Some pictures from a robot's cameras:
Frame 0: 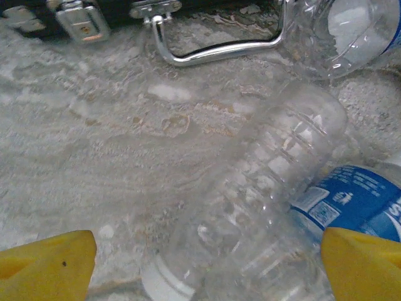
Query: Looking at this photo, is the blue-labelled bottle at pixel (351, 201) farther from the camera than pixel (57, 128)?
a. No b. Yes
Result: a
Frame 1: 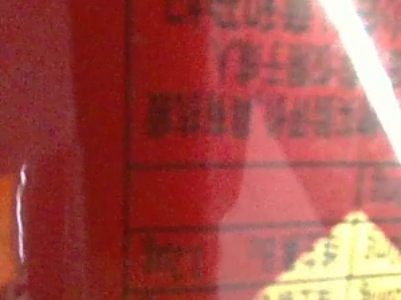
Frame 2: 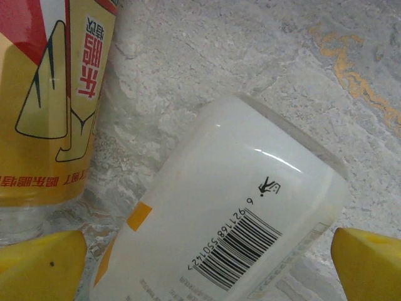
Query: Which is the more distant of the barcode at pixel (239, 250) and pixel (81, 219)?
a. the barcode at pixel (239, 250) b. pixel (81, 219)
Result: b
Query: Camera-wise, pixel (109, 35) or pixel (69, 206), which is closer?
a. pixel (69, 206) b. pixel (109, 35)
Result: b
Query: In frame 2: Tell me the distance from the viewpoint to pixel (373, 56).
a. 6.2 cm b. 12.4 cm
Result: b
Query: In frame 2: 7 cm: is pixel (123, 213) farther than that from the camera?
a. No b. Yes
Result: b
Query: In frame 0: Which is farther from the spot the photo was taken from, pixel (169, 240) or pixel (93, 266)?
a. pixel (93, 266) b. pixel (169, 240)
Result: b
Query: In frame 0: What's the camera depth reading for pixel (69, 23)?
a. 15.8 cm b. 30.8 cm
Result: a
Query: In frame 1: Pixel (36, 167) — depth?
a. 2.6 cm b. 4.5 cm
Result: b
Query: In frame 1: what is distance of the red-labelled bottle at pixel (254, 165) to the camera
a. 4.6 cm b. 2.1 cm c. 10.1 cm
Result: a
